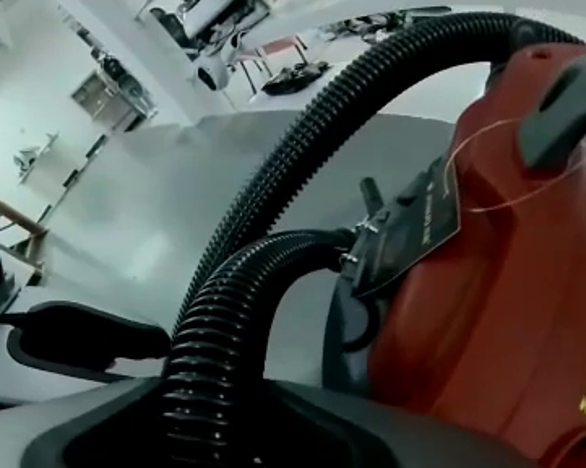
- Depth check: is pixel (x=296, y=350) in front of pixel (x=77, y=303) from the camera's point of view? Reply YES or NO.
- NO
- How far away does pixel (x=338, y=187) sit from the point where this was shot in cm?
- Somewhere near 69.6 centimeters.
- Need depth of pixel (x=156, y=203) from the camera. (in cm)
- Maybe 111.7 centimeters.
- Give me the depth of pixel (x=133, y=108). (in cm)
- Maybe 344.1 centimeters.
